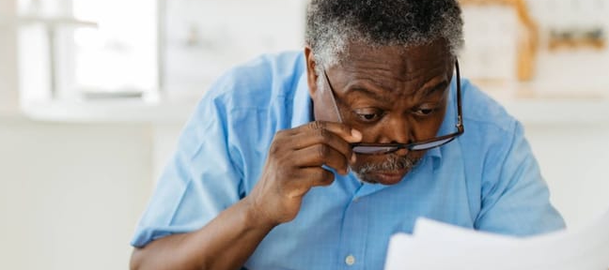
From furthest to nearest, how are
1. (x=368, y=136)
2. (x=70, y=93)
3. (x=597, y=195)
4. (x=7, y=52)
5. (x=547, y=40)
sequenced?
(x=547, y=40)
(x=70, y=93)
(x=597, y=195)
(x=7, y=52)
(x=368, y=136)

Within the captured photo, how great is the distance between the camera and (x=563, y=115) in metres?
1.87

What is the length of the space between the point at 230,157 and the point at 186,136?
96 millimetres

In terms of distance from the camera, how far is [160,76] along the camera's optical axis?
7.29 ft

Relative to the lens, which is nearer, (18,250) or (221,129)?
(221,129)

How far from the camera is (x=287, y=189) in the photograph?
3.14 ft

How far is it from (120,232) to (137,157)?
0.19 meters

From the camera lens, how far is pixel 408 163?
1029 millimetres

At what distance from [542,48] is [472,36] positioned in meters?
0.61

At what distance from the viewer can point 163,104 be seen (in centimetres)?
178

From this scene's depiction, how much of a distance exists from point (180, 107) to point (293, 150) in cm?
88

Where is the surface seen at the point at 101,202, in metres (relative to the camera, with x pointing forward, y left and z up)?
(1.70, 0.49, -0.16)

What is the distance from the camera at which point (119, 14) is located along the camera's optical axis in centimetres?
475

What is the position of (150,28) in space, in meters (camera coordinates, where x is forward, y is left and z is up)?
(4.90, 1.05, 0.73)

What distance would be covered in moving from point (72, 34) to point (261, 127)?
2.45 meters

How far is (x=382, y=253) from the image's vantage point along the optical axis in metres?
1.10

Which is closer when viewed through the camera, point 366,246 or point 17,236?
point 366,246

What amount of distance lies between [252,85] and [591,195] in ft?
4.12

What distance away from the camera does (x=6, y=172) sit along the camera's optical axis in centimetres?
151

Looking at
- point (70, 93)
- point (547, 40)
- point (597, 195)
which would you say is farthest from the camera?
point (547, 40)

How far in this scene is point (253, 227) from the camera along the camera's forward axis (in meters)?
1.00

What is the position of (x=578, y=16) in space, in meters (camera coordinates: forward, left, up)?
(5.30, -2.02, 0.88)

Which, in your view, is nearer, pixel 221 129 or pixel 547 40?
pixel 221 129
